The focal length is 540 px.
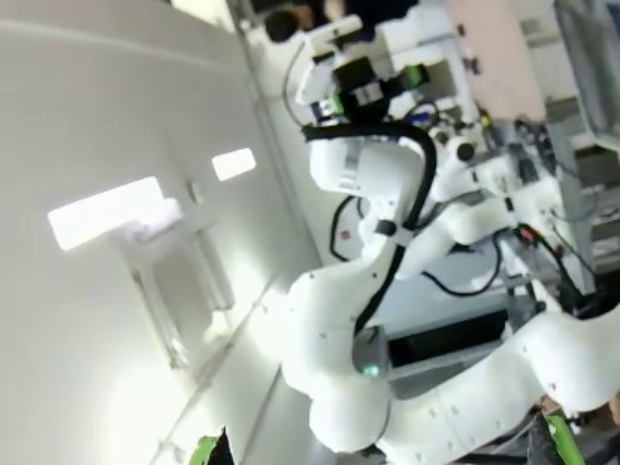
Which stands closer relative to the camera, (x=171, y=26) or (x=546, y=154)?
(x=546, y=154)

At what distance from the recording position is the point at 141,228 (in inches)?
108.59

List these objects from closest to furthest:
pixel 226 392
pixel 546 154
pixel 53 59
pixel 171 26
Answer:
pixel 546 154 < pixel 53 59 < pixel 226 392 < pixel 171 26

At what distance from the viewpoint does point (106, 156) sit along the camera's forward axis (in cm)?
265.4

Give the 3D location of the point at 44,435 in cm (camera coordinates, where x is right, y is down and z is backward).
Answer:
(-94.0, 67.7, -166.1)

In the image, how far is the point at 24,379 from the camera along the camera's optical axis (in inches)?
66.20

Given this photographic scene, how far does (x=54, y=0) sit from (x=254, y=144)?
2.735m

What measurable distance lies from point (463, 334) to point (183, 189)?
358.0cm

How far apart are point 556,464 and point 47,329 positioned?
208.1cm

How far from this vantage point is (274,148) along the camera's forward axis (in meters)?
5.653

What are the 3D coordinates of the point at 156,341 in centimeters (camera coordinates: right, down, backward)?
(-75.1, 51.3, -254.9)

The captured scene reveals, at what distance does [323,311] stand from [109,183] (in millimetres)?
2121

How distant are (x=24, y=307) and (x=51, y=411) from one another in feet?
1.272

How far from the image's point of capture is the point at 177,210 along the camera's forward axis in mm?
3208

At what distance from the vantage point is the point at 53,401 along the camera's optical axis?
1776 mm

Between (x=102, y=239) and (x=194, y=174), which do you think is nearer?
(x=102, y=239)

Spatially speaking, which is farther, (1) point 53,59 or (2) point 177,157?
(2) point 177,157

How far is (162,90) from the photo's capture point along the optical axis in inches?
138.06

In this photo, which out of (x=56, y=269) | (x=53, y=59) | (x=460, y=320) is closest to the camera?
(x=56, y=269)

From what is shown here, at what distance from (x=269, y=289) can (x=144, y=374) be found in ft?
6.388

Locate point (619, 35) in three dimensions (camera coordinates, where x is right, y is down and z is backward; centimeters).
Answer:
(41.9, -28.6, -64.2)

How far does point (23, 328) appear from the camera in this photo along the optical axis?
5.769ft

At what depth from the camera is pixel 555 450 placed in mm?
109
